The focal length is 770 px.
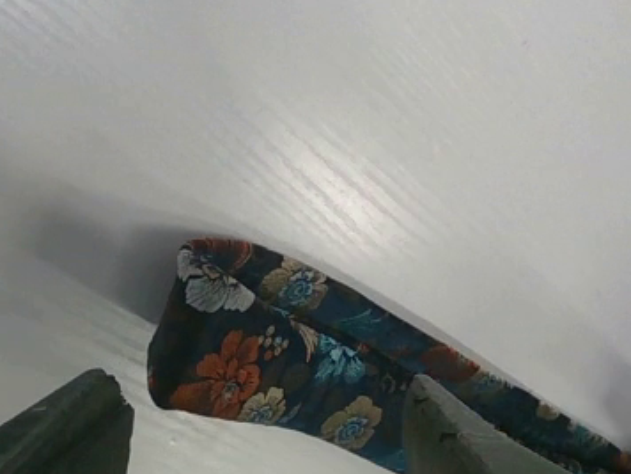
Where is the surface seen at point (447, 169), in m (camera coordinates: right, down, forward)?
(0.042, -0.021, 0.251)

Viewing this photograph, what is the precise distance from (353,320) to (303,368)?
0.03 meters

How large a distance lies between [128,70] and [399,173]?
92 millimetres

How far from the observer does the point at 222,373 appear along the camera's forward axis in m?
0.20

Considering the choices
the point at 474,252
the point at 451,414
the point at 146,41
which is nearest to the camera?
the point at 451,414

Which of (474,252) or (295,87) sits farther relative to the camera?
(474,252)

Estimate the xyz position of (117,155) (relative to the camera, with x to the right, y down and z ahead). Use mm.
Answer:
(-48, -20, 188)

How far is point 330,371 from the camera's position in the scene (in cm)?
22.7

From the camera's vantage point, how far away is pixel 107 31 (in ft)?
0.58

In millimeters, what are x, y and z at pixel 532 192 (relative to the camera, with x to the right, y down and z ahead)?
(76, -15, 277)

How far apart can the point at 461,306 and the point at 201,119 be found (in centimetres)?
12.7

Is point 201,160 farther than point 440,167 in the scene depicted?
No

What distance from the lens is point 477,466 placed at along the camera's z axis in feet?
0.31

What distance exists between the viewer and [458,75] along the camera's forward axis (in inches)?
9.44

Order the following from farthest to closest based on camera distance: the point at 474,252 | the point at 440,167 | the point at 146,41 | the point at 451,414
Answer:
1. the point at 474,252
2. the point at 440,167
3. the point at 146,41
4. the point at 451,414

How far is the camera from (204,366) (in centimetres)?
19.2

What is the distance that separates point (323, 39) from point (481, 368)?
0.14 metres

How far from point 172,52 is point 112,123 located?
0.88 inches

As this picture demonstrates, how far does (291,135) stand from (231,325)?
5.6 cm

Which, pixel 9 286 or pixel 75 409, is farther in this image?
pixel 9 286

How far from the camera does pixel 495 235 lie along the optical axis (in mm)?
274

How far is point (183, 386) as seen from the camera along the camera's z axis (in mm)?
189

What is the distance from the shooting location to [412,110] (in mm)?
234
